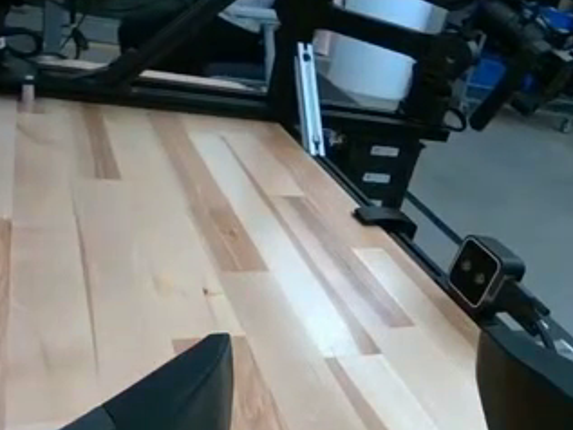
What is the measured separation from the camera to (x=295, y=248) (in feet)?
1.61

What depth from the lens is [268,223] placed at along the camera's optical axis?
0.52 metres

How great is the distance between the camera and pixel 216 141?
68.3cm

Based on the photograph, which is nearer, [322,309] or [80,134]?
[322,309]

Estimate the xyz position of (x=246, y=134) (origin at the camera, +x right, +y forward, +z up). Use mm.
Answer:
(-48, 737, 98)

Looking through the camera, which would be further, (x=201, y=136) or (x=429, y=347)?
(x=201, y=136)

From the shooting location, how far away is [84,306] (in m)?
0.36

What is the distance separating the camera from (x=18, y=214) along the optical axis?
44.3 centimetres

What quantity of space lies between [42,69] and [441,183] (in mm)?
3057

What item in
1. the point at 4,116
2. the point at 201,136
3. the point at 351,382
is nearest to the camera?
the point at 351,382

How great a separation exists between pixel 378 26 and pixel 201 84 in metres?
0.29

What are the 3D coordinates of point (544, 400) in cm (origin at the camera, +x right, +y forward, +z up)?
(3.6, 7.8, -2.6)

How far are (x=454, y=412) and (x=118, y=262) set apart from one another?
0.25 meters

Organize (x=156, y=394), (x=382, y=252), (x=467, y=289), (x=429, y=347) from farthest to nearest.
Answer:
(x=382, y=252) > (x=467, y=289) > (x=429, y=347) > (x=156, y=394)

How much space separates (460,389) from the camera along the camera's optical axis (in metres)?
0.36

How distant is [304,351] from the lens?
368 millimetres

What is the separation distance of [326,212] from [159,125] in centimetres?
24.0

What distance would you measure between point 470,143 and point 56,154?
4180 mm

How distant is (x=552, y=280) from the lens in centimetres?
257.8

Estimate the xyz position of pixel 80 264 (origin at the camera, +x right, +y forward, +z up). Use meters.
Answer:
(-0.140, 0.401, -0.034)

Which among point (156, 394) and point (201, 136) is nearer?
point (156, 394)

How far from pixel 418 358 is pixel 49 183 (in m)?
0.33

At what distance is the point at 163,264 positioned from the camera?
42.4 cm
